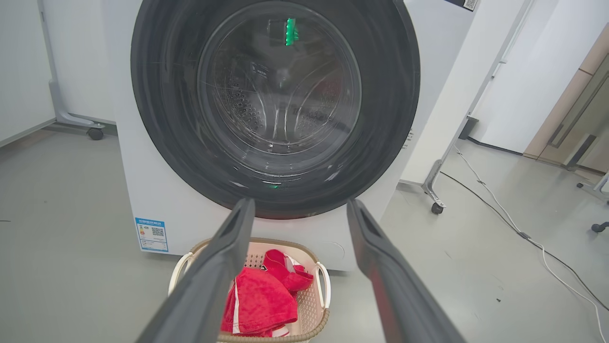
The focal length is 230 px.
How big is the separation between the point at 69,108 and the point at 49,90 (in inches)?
3.20

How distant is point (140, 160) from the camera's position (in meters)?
0.40

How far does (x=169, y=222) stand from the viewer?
1.572 feet

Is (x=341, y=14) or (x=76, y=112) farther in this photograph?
(x=76, y=112)

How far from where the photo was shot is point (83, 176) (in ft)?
2.13

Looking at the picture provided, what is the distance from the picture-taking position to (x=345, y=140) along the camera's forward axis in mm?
400

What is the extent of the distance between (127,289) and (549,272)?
1266 mm

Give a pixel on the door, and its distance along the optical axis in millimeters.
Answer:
[276,105], 404 millimeters

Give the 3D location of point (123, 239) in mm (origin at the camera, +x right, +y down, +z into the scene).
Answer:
(-424, 175, 531)

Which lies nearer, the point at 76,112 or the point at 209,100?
the point at 209,100

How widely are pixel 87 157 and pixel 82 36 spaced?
0.40m

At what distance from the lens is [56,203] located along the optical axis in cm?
54.8

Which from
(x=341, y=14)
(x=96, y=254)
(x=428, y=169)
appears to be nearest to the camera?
(x=341, y=14)

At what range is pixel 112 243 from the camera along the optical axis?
51.6 cm

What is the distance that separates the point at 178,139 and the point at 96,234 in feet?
1.27

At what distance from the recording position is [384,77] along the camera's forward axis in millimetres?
347

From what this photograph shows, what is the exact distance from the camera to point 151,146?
392mm

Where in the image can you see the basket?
(319,305)

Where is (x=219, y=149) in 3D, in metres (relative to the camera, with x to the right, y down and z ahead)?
(-0.144, -0.027, 0.394)
